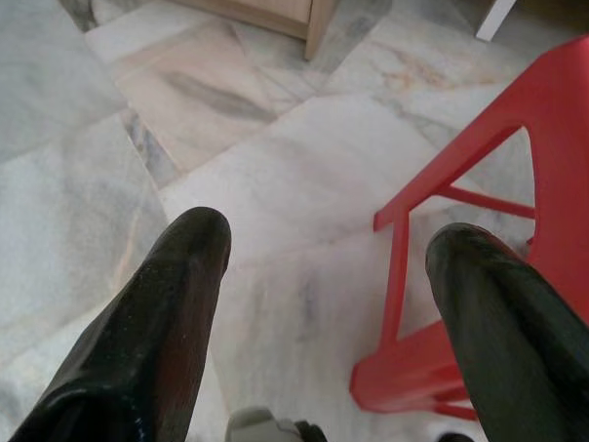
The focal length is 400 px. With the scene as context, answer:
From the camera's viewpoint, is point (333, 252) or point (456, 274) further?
point (333, 252)

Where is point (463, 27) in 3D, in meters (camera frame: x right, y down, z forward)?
(0.413, -0.472, 0.949)

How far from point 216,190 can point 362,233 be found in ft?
0.866

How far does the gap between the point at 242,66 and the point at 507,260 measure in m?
0.834

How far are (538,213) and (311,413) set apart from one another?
0.421 meters

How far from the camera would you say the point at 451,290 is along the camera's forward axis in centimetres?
8.7

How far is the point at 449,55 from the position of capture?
0.901m

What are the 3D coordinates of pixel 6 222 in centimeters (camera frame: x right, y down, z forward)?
(-46.3, 0.3, 63.7)

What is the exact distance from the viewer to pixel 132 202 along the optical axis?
0.669m

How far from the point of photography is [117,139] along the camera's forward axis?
2.365ft

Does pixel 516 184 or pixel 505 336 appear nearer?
pixel 505 336

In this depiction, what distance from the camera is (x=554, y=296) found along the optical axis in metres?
0.066

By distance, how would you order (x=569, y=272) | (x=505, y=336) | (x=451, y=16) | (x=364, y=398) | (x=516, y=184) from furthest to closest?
(x=451, y=16)
(x=516, y=184)
(x=364, y=398)
(x=569, y=272)
(x=505, y=336)

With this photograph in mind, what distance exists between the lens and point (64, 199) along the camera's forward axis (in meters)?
0.661

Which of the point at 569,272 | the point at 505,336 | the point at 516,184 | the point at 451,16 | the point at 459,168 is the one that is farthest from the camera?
the point at 451,16

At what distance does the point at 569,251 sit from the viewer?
24.5 cm

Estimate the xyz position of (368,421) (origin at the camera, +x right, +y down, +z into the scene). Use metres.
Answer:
(0.105, 0.288, 0.560)

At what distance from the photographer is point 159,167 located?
0.702m

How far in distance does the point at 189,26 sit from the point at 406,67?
1.589ft

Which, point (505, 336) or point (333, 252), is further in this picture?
point (333, 252)

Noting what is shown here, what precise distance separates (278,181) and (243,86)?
0.771 feet

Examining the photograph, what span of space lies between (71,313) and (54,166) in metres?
0.267

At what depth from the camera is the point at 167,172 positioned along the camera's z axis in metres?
0.698
